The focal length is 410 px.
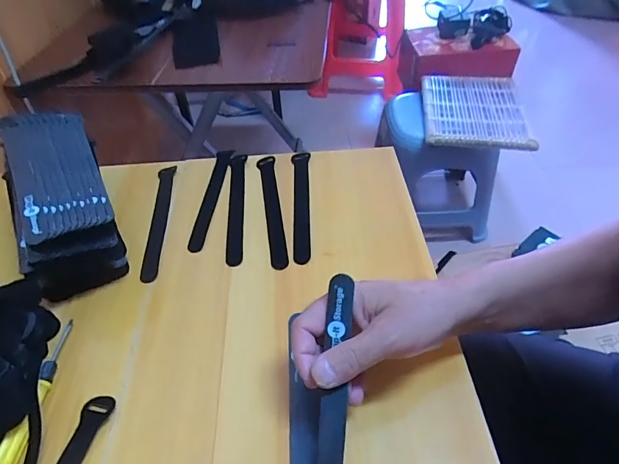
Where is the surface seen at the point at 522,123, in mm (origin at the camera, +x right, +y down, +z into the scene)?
(466, -237, 908)

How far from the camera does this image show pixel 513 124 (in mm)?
910

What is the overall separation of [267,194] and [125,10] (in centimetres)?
63.5

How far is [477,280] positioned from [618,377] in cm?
27.5

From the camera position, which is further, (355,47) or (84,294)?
(355,47)

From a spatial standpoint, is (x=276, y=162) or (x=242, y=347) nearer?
(x=242, y=347)

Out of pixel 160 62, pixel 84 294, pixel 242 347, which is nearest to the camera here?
pixel 242 347

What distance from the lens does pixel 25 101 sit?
2.222 feet

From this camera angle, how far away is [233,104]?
153.4 centimetres

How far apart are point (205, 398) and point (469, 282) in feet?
0.753

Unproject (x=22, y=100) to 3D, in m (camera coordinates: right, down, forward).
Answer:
(-0.471, -0.216, 0.666)

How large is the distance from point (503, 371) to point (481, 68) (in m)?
0.846

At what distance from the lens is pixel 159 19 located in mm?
868

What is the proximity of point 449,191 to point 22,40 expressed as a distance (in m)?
1.192

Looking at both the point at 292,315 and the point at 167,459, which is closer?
the point at 167,459

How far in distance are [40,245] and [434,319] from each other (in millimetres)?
343

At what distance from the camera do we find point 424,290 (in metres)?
0.306

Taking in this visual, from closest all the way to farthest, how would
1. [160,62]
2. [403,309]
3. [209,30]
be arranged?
[403,309] → [160,62] → [209,30]

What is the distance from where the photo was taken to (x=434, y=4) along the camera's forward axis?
1197 mm

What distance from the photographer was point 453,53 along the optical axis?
1.124 metres

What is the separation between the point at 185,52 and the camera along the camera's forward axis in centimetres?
96.9

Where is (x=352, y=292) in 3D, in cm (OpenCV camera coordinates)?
(3.2, 4.5, 30.5)

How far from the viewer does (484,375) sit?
1.945 feet
